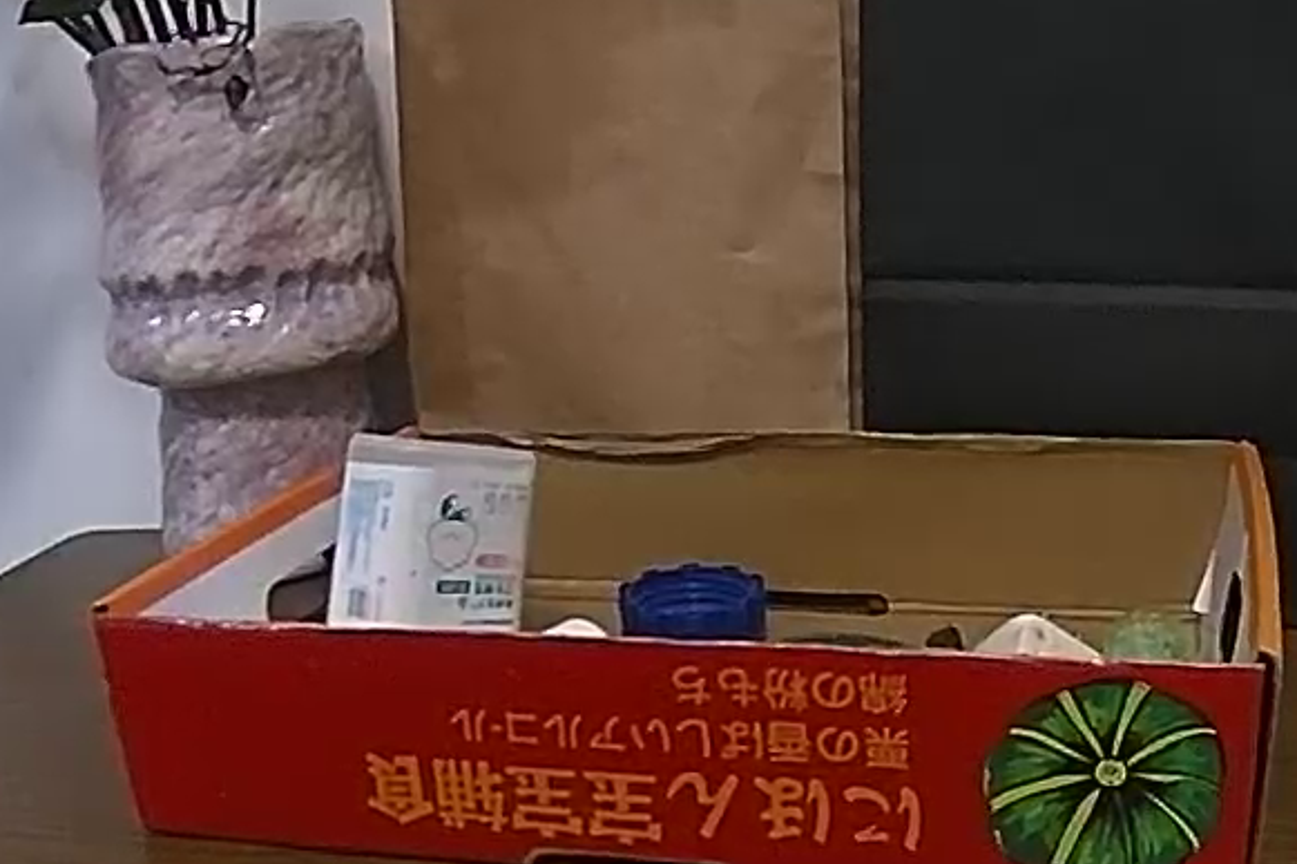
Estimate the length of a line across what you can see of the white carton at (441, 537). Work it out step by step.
Real span ≈ 6.4 cm
Edges: (338, 528), (527, 546)
Span in pixels = √((527 − 338)² + (546 − 528)²) = 190 px
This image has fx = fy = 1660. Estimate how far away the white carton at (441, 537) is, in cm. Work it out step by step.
Distance from the camera = focal length × real span ÷ span in pixels = 1660 × 6.4 ÷ 190 = 55.9 cm
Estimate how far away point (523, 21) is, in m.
0.653
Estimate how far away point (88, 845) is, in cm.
46.7
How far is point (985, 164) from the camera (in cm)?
58.4
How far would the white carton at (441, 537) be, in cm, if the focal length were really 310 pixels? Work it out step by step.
Distance from the camera = focal length × real span ÷ span in pixels = 310 × 6.4 ÷ 190 = 10.4 cm
